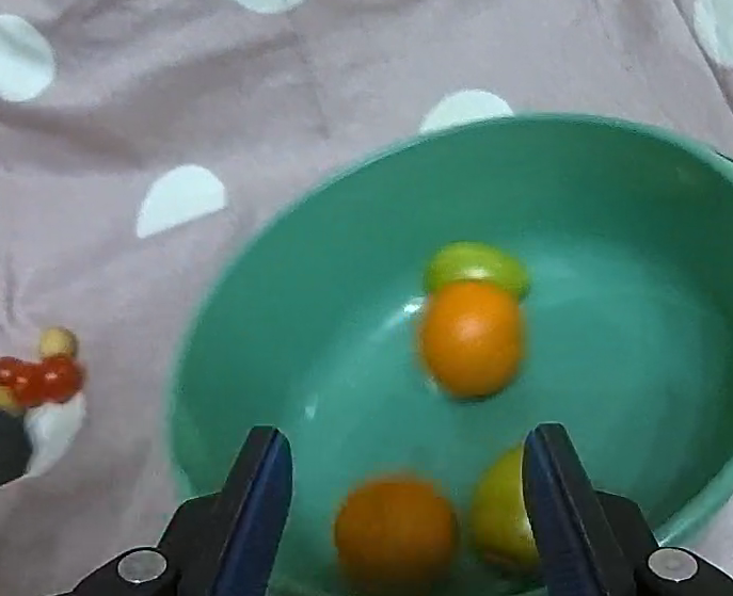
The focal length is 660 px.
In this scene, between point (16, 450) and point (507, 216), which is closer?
point (16, 450)

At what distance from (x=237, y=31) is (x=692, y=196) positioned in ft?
1.06

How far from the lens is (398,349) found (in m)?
0.30

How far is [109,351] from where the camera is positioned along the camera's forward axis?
0.40 meters

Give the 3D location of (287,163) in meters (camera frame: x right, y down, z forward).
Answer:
(-0.056, -0.093, 0.451)

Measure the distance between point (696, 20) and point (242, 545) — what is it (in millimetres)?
398

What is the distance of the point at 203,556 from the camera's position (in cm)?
8.2

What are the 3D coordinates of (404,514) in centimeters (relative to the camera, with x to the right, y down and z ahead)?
(1.0, 6.0, 17.6)

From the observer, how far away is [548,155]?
0.26 meters

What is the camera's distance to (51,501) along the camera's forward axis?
0.32 meters

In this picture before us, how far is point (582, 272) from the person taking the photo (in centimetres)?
27.7

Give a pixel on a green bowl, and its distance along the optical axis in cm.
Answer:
(683,212), 22.3 cm

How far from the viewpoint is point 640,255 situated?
0.839 ft

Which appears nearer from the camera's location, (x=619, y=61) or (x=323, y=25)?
(x=619, y=61)

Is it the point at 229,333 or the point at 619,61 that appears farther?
the point at 619,61

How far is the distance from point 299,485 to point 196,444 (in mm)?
61

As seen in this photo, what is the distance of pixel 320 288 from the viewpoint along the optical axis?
0.946ft

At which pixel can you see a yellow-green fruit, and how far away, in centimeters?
(502, 516), 19.2 centimeters

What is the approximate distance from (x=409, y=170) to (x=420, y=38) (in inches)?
7.65

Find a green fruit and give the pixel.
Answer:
(475, 266)
